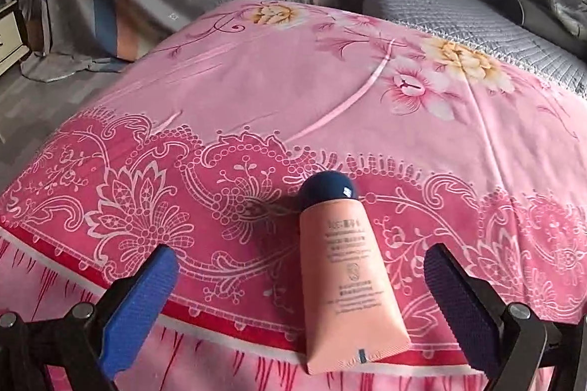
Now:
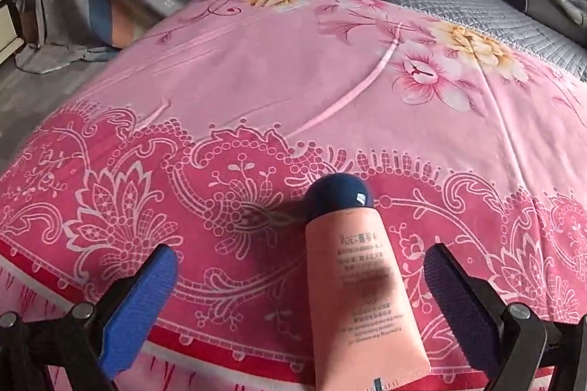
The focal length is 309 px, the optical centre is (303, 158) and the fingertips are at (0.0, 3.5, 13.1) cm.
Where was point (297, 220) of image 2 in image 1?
[293, 212]
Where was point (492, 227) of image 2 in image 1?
[469, 222]
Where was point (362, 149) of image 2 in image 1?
[351, 153]
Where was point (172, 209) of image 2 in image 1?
[185, 201]
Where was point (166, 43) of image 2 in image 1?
[175, 57]
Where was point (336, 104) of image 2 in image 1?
[329, 114]
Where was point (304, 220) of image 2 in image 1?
[298, 212]
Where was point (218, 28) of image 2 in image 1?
[223, 44]
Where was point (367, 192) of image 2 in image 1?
[353, 188]
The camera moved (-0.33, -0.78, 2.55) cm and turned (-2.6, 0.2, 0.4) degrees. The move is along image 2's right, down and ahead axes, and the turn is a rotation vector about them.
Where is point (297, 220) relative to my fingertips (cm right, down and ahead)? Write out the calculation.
Same point in image 1: (293, 212)
Lens distortion: small
With the camera's turn undone = (293, 212) rotated by (2.6, -0.2, -0.4) degrees = (292, 198)
Parallax in y = 198 − 220 = -22 px
Pixels from centre = 198 − 158 = 40 px
Depth = (focal length × move down − pixels from centre × move ahead) / parallax = (309 × (-0.78) − 40 × 2.55) / (-22) = (-241.02 − 102) / (-22) = -343.02 / (-22) = 15.6 cm
Right of the camera = (x − centre x) × depth / focal length = (297 − 303) × 15.6 / 309 = -0.3 cm
Down from the camera = (y − centre y) × depth / focal length = (220 − 158) × 15.6 / 309 = 3.1 cm
Offset = (right, down, depth) − fingertips = (-0.3, 3.1, 15.6) − (0.0, 3.5, 13.1) = (-0.3, -0.4, 2.5) cm
Would closing now pinch that exact spot? no
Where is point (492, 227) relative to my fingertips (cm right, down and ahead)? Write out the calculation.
Same point in image 1: (469, 222)
Lens distortion: too large to triangulate
Estimated depth ≈ 15.3 cm
Right of the camera ≈ 11.1 cm
Down from the camera ≈ 4.0 cm
Offset = (right, down, depth) − fingertips = (11.1, 4.0, 15.3) − (0.0, 3.5, 13.1) = (11.1, 0.5, 2.2) cm
Would closing now pinch that exact spot? no
